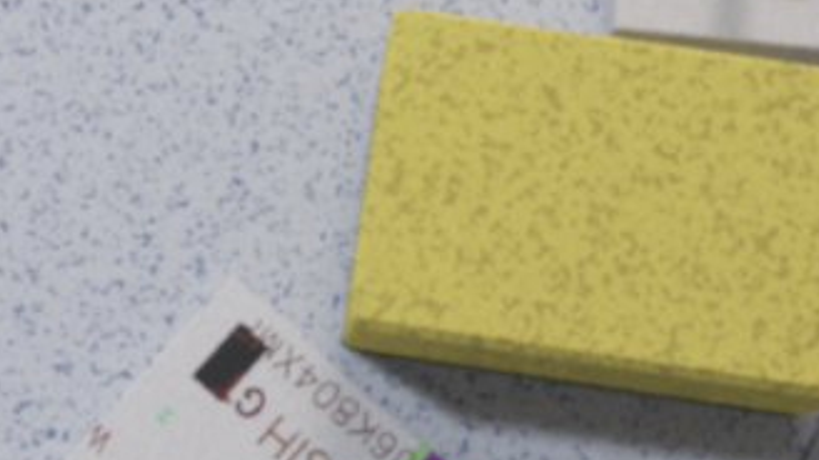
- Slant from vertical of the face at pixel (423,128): 90 deg
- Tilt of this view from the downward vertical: 14 deg
